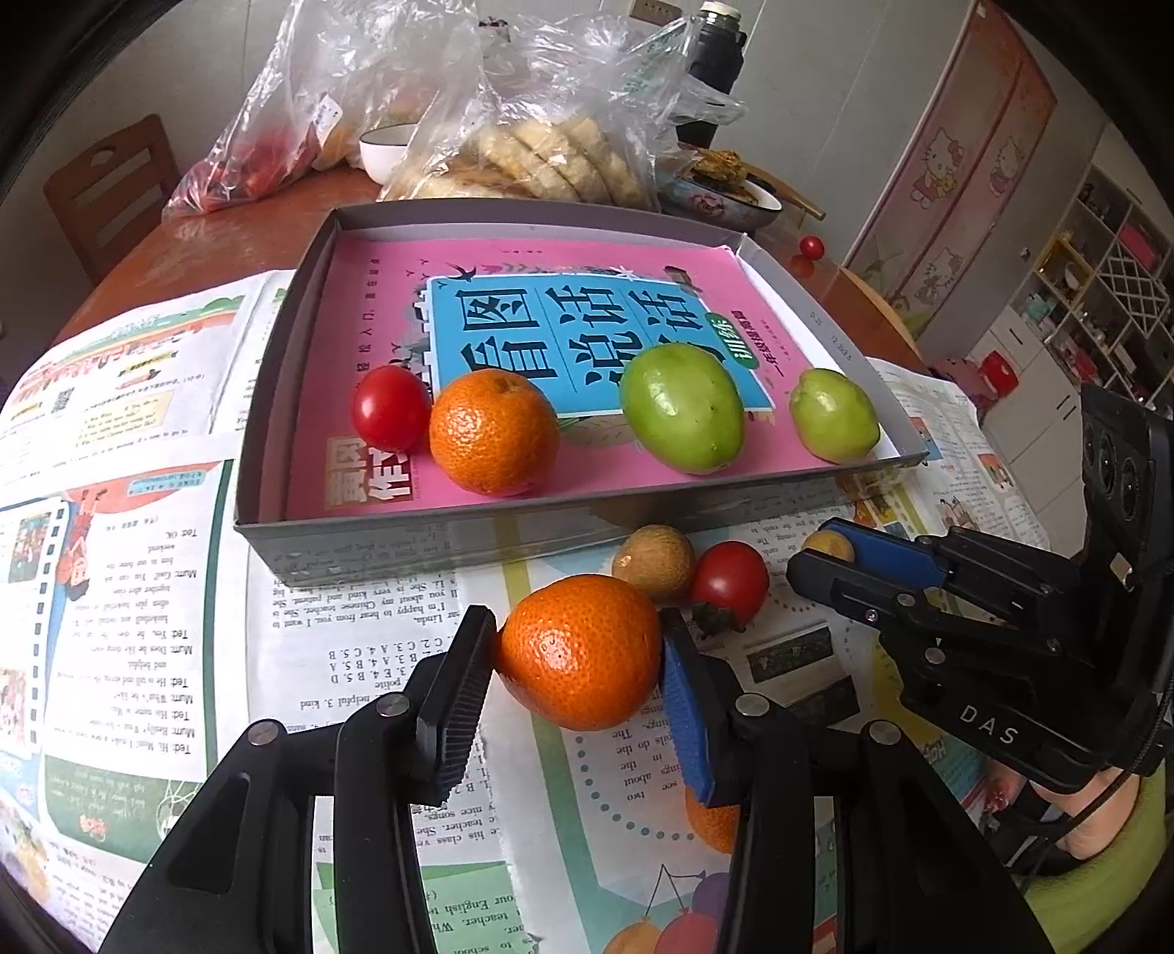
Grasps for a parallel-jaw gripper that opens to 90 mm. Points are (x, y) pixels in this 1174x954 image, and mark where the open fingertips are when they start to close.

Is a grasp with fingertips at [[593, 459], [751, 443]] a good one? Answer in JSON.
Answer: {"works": true}

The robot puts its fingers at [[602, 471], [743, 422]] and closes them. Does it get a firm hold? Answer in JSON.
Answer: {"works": true}

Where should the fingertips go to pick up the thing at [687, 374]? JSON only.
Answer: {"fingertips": [[584, 458], [752, 434]]}

